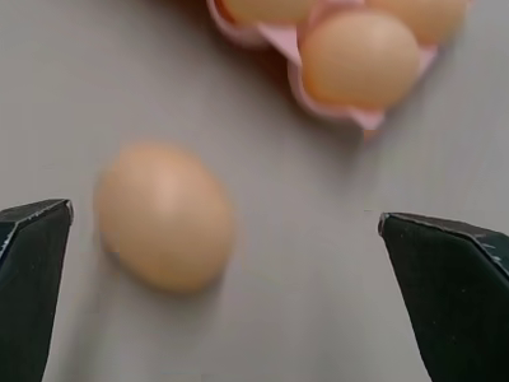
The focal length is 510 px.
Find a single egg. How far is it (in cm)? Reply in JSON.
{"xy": [166, 215], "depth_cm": 13.8}
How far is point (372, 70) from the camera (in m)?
0.178
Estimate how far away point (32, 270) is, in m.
0.077
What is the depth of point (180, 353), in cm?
14.7
